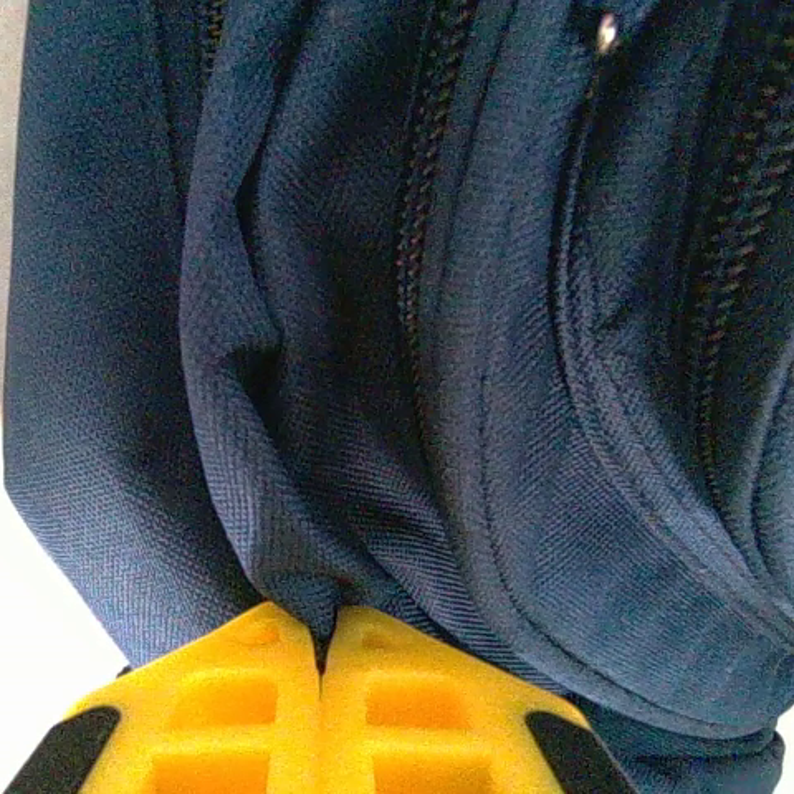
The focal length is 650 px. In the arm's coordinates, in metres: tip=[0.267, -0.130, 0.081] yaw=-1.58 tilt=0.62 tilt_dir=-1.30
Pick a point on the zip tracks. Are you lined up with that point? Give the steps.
Zip tracks: at (420, 212)
Where the gripper would land if lowered straight down: (149, 476)
Gap right in the picture ≈ 0.020 m
Gap up in the picture ≈ 0.059 m
Picture right, in the arm's axes = (cos(yaw), sin(yaw)) = (cos(-1.58), sin(-1.58)) = (-0.009, -1.000)
Picture up, in the arm's axes = (-sin(yaw), cos(yaw)) = (1.000, -0.009)
Move = gap right · picture right + gap up · picture up = 0.020 · (-0.009, -1.000) + 0.059 · (1.000, -0.009) = (0.059, -0.021) m
Goal = tip + move = (0.267, -0.130) + (0.059, -0.021) = (0.326, -0.151) m
Length of the move = √(0.059² + (-0.021)²) = 0.063 m
Lined up (within 0.02 m)? 0.063 ≥ 0.02, so no
